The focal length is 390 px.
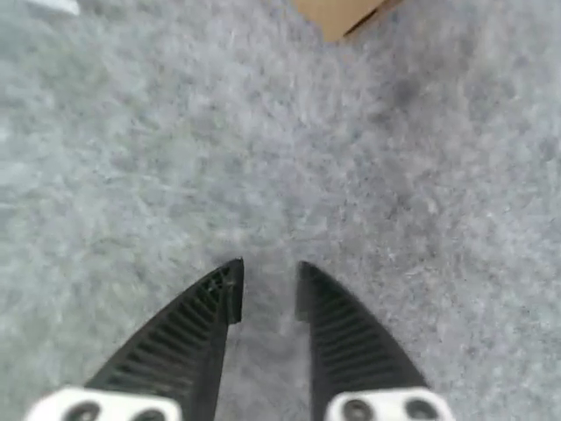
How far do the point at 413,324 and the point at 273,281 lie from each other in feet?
0.185

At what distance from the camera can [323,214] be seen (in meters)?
0.137

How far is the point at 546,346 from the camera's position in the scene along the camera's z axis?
164mm

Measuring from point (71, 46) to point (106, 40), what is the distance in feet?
0.033

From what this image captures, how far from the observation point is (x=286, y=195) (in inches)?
5.26

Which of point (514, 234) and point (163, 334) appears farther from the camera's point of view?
point (514, 234)

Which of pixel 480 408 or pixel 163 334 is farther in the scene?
pixel 480 408

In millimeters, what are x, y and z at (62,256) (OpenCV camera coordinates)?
(-69, 14, 121)

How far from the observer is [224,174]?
0.129 metres

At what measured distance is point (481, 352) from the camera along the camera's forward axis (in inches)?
6.15

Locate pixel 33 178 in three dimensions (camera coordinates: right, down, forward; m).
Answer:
(-0.075, -0.010, 0.118)

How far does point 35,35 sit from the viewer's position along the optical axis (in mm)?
115

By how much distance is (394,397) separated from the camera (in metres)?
0.079

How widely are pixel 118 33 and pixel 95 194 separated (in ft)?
0.161

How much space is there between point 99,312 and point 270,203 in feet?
0.210

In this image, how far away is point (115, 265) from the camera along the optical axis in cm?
12.5

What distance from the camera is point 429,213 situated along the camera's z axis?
0.145 m

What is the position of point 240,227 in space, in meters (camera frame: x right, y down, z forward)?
(-0.016, 0.005, 0.131)

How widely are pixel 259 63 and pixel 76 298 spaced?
0.308 ft

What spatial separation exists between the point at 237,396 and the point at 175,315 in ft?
0.164
